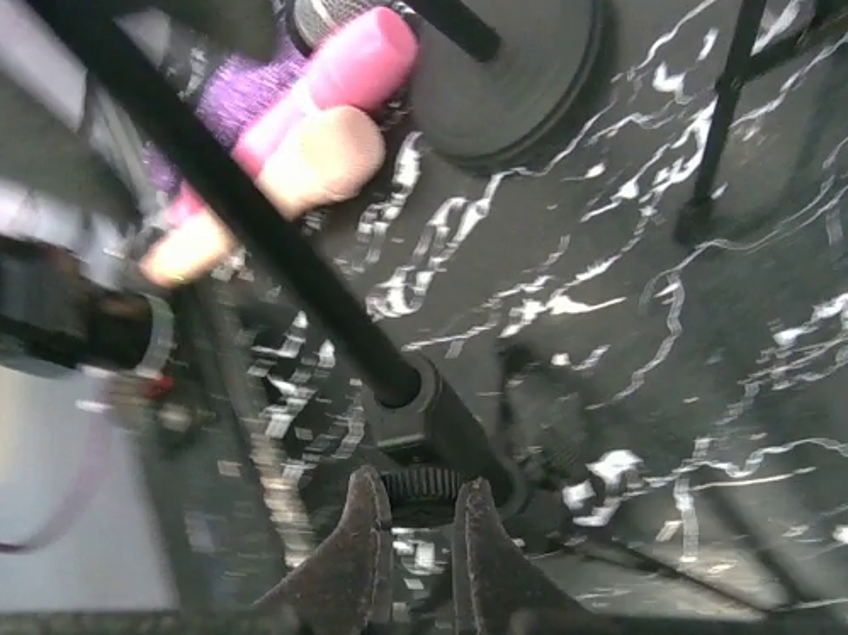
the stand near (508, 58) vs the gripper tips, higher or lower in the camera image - higher
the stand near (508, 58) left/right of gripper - right
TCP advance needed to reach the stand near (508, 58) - 26.3cm
